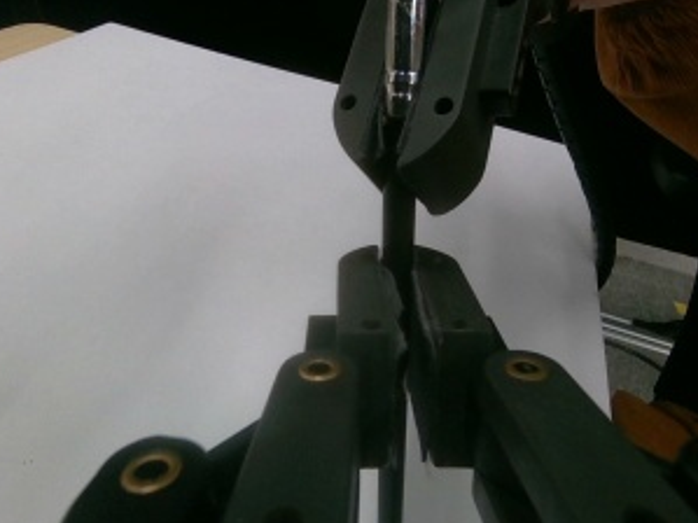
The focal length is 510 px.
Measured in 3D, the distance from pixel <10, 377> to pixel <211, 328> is 8 centimeters.
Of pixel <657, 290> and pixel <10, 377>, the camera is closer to pixel <10, 377>.
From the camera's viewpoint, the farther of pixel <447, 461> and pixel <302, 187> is pixel <302, 187>.
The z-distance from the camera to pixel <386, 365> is 8 centimeters.
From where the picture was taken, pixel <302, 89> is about 47 centimeters away.
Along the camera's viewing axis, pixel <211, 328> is 24 centimeters out.
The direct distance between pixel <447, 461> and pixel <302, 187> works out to 28 centimeters.
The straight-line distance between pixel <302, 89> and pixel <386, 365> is 43 centimeters.
